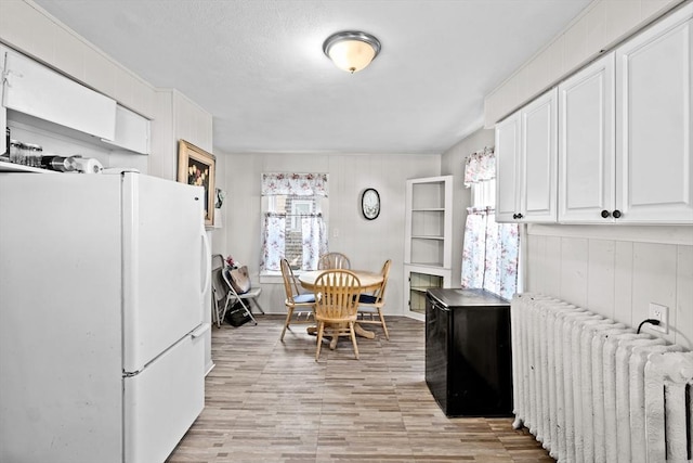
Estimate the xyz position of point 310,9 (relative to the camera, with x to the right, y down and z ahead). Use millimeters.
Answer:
(-171, -1049, 1712)

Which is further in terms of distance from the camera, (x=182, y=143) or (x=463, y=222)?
(x=463, y=222)

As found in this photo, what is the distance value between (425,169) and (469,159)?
4.65 ft

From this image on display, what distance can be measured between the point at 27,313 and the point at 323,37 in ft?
6.63

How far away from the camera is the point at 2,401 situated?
172 centimetres

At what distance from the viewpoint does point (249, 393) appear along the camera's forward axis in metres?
2.94

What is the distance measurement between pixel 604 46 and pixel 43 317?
111 inches

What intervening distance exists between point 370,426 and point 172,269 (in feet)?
5.45

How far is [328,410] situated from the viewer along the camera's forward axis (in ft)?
8.80

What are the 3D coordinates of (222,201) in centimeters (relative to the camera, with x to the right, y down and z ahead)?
(-175, -43, 511)

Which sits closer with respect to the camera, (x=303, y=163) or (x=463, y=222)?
(x=463, y=222)

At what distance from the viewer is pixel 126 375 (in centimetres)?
174

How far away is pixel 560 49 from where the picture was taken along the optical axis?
190 centimetres

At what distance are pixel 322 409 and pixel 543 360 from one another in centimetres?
156

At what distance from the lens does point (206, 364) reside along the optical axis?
3.31 meters

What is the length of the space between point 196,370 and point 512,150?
8.41ft

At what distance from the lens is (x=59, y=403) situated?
1726 mm

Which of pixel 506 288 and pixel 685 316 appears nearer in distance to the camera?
pixel 685 316

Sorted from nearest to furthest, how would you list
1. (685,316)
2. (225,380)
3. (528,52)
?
(685,316) → (528,52) → (225,380)

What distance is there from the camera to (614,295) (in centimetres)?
182

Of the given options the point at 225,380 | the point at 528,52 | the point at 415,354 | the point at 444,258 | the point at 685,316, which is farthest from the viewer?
the point at 444,258

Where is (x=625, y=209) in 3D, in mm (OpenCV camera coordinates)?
(1101, -85, 1430)

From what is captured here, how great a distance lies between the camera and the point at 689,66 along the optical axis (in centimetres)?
116
